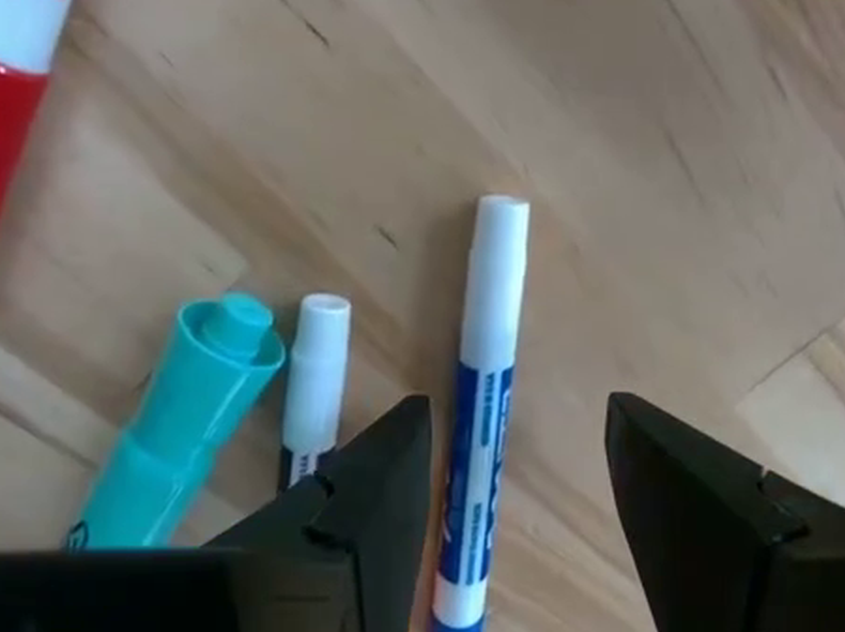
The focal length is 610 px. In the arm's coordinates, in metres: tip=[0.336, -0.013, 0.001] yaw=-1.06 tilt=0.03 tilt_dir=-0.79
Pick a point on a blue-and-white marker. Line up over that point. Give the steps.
Blue-and-white marker: at (481, 426)
Going straight down, the gripper lands at: (520, 395)
Error right in the picture ≈ -0.008 m
Error up in the picture ≈ -0.001 m
Picture right, in the arm's axes = (cos(yaw), sin(yaw)) = (cos(-1.06), sin(-1.06)) = (0.489, -0.872)
Picture up, in the arm's axes = (-sin(yaw), cos(yaw)) = (0.872, 0.489)
Move = error right * picture right + error up * picture up = -0.008 * (0.489, -0.872) + (-0.001) * (0.872, 0.489) = (-0.005, 0.006) m
Goal = tip + move = (0.336, -0.013) + (-0.005, 0.006) = (0.331, -0.007) m
Length of the move = sqrt((-0.005)^2 + 0.006^2) = 0.008 m
Lined up already (within 0.02 m)? 0.008 < 0.02, so yes
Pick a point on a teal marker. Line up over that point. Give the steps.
Teal marker: at (164, 436)
Going straight down, the gripper lands at: (520, 395)
Error right in the picture ≈ -0.061 m
Error up in the picture ≈ 0.001 m
Picture right, in the arm's axes = (cos(yaw), sin(yaw)) = (cos(-1.06), sin(-1.06)) = (0.489, -0.872)
Picture up, in the arm's axes = (-sin(yaw), cos(yaw)) = (0.872, 0.489)
Move = error right * picture right + error up * picture up = -0.061 * (0.489, -0.872) + 0.001 * (0.872, 0.489) = (-0.029, 0.054) m
Goal = tip + move = (0.336, -0.013) + (-0.029, 0.054) = (0.307, 0.041) m
Length of the move = sqrt((-0.029)^2 + 0.054^2) = 0.061 m
Lined up already (within 0.02 m)? 0.061 >= 0.02, so no
